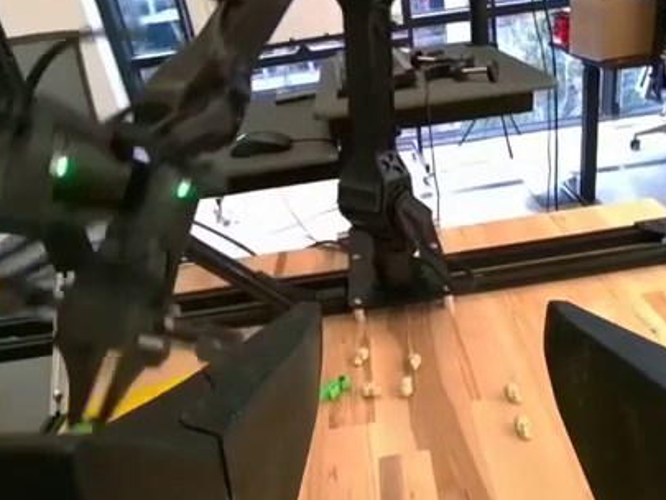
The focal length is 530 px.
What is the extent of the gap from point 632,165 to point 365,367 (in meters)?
3.029

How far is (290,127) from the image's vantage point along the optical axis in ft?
3.879

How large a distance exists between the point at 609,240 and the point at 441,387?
0.328 metres

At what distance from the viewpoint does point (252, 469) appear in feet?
0.227

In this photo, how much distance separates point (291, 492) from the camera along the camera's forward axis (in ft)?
0.285

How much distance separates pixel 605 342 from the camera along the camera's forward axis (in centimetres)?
7.9

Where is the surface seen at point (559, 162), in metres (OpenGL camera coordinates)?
(1.347, 0.522, -3.016)

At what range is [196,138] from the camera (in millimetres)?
403

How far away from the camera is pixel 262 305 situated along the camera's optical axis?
0.672 m

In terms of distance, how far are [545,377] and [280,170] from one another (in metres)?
0.661

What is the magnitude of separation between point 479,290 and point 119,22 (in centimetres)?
336.4

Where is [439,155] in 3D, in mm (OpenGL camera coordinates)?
(704, 620, -3419)

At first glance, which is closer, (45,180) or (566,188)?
(45,180)

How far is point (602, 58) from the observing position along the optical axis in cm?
203.3

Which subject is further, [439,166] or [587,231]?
[439,166]

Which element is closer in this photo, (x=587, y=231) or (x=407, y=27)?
(x=587, y=231)

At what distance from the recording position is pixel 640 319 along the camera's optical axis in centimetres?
53.7

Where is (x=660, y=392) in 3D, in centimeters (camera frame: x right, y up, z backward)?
(4.2, -1.8, -6.4)

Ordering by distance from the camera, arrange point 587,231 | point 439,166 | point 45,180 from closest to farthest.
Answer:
point 45,180 → point 587,231 → point 439,166

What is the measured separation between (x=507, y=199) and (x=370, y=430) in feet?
8.065

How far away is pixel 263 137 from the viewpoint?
1071 mm

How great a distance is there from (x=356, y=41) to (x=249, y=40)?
0.143 m

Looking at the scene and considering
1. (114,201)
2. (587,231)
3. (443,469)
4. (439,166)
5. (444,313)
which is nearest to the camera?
(114,201)
